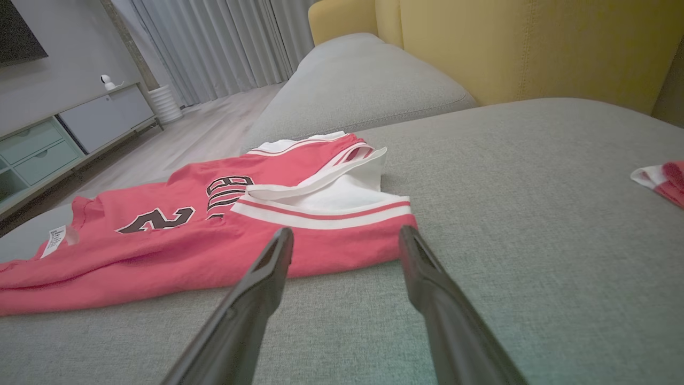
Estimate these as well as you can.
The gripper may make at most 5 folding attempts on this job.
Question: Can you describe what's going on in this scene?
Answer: A gripper is reaching over a grey sofa seat where a red and white garment with dark lettering lies loosely spread out. Another bit of red and white fabric shows at the right edge. Behind the sofa are a low cabinet, grey curtains and a wood-look floor.

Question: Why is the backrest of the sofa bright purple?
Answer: The backrest isn't purple; it's yellow.

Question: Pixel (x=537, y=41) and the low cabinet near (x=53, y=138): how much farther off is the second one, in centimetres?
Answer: 123.1 cm.

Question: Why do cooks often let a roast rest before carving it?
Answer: Resting helps the meat hold on to its juices when it is cut.

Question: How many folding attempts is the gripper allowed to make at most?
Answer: It is allowed at most 5 folding attempts.

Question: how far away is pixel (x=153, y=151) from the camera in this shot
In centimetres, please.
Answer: 212.9 cm.

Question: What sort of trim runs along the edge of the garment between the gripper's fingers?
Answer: It has a striped trim of white and red bands.

